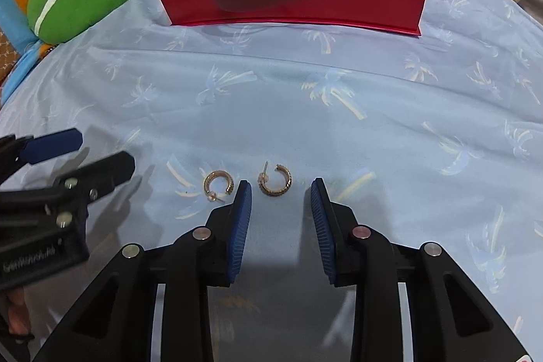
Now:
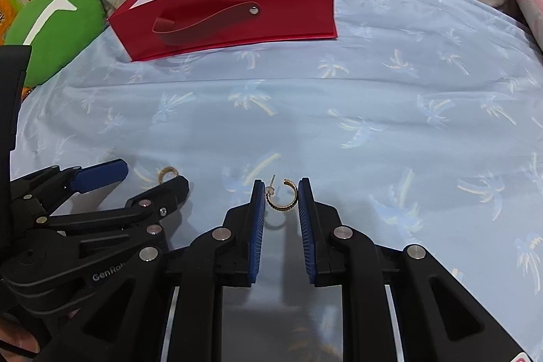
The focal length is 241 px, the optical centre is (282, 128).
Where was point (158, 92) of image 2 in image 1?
[205, 65]
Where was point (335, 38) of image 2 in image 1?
[417, 35]
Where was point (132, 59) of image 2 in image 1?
[173, 22]
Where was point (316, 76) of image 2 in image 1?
[403, 77]
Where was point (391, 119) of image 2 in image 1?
[484, 145]
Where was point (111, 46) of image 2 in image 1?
[148, 7]
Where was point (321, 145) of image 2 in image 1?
[419, 166]
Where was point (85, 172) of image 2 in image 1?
moved
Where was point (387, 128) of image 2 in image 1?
[481, 155]
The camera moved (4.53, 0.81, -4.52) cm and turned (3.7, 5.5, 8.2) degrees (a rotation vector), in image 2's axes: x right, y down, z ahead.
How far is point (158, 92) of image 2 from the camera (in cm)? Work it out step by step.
Same point in image 1: (205, 65)
Lens distortion: too large to triangulate
Depth by eye ≈ 25.2 cm
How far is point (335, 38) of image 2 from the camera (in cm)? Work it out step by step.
Same point in image 1: (417, 35)
Lens distortion: too large to triangulate
Depth by eye ≈ 29.1 cm
